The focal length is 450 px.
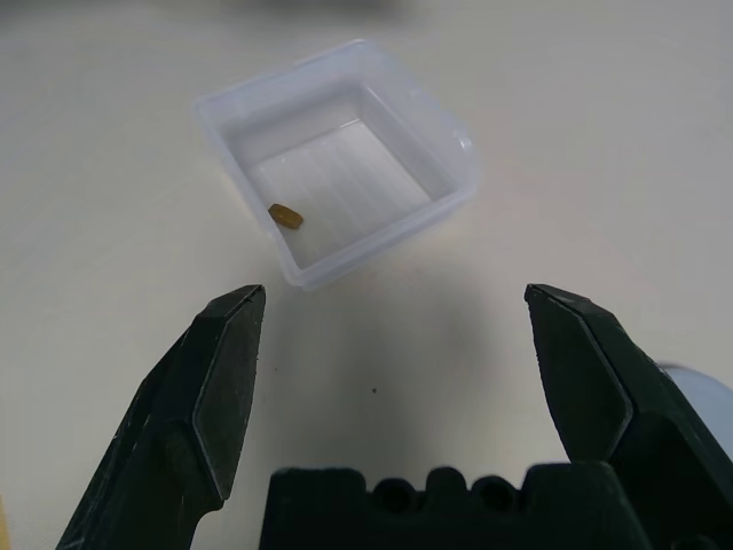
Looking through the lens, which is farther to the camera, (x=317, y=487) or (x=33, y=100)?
(x=33, y=100)

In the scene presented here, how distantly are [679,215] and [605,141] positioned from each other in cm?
5.9

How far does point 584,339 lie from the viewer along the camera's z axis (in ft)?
0.307

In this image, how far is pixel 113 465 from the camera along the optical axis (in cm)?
6.8

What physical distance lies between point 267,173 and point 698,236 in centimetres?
21.6

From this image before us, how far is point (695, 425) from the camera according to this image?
7.2 cm

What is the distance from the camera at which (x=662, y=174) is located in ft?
0.772

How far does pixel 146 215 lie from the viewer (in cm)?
22.8

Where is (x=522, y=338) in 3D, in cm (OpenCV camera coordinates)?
(6.8, 2.6, 18.6)

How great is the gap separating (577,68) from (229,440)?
0.310 meters

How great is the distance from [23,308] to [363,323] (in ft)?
0.497

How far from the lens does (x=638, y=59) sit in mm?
294

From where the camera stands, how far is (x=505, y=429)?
0.166 meters

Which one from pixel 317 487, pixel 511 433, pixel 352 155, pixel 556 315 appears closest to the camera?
pixel 317 487

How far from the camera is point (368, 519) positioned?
58mm

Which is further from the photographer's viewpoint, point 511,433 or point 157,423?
point 511,433

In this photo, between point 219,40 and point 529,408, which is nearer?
point 529,408

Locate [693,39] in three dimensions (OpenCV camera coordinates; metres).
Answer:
(0.227, -0.161, 0.303)

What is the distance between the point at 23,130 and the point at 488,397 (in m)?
0.300

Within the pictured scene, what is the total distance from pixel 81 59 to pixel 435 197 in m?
0.274

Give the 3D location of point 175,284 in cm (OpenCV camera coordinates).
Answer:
(-8.4, 0.4, 20.4)

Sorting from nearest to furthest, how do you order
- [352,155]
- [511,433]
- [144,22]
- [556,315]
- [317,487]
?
[317,487]
[556,315]
[511,433]
[352,155]
[144,22]

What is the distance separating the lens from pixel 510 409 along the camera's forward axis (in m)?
0.170
